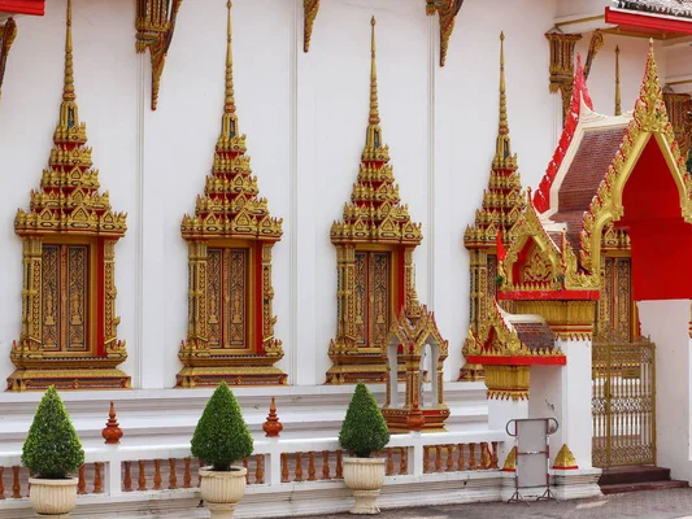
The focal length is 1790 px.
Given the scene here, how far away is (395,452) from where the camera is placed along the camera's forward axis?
66.9 feet

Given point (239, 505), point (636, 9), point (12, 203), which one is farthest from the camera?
point (636, 9)

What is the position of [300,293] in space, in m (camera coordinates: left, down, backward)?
(0.56, 0.43, -22.12)

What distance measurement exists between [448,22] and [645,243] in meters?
4.73

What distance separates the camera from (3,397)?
19618 mm

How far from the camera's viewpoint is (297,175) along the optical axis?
72.7 ft

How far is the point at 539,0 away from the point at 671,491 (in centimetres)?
785

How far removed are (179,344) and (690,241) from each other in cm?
605

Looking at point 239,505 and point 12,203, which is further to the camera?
point 12,203

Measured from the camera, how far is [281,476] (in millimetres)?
17265

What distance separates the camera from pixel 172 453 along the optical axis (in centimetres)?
1656

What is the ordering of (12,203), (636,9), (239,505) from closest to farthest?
(239,505) < (12,203) < (636,9)

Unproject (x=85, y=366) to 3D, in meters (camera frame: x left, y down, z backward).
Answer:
(2.97, 1.22, -20.34)

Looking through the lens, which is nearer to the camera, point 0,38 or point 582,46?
point 0,38

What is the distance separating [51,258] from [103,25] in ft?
9.11

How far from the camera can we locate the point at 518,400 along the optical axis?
18.5 meters

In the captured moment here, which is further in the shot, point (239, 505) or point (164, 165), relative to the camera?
point (164, 165)

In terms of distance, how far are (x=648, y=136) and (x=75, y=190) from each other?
6.40m

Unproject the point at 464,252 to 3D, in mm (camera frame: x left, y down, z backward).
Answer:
(-1566, -95, -23690)

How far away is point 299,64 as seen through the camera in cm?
2228

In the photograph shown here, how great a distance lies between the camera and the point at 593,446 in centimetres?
1947

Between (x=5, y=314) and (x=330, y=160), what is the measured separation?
4.85 metres

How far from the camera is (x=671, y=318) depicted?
20147mm
